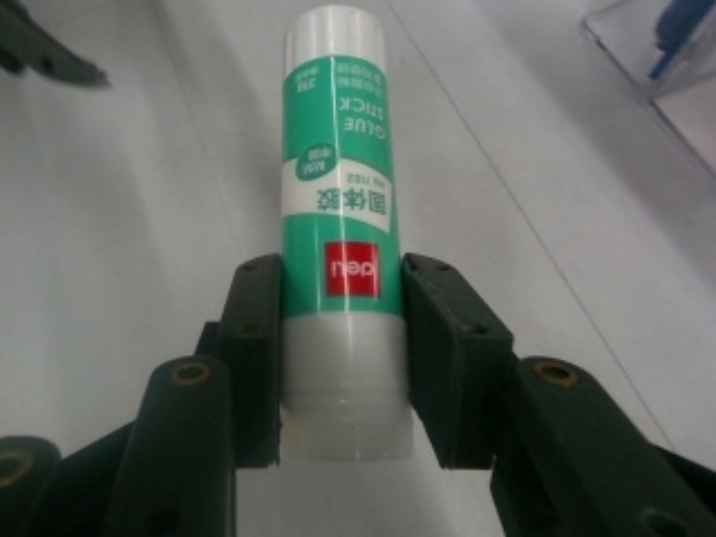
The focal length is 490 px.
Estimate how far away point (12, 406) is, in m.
0.163
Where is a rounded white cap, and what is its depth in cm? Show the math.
Position in the image: (334, 30)
Edges: (286, 39), (380, 37)
Apparent span = √((380 − 286)² + (39 − 37)²) = 94 px
Physical span ≈ 1.9 cm
Depth = focal length × physical span / apparent span = 490 × 1.9 / 94 = 9.9 cm
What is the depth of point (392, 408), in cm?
8.2
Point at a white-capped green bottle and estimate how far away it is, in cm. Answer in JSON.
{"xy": [347, 412], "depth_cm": 7.9}
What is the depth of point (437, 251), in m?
0.158
